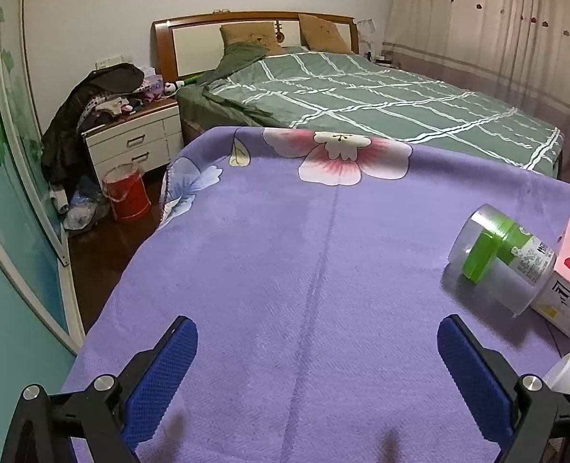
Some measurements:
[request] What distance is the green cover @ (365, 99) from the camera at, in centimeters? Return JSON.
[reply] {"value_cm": 125.7}
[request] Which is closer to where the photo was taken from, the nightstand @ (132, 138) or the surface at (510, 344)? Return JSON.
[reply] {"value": "surface at (510, 344)"}
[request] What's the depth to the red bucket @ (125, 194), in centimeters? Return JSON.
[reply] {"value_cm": 139.4}
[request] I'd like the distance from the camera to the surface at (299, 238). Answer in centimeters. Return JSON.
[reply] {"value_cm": 23.0}
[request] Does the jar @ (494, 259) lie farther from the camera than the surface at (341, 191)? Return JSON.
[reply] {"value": false}
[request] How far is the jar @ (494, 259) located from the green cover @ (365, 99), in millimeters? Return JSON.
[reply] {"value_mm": 1293}
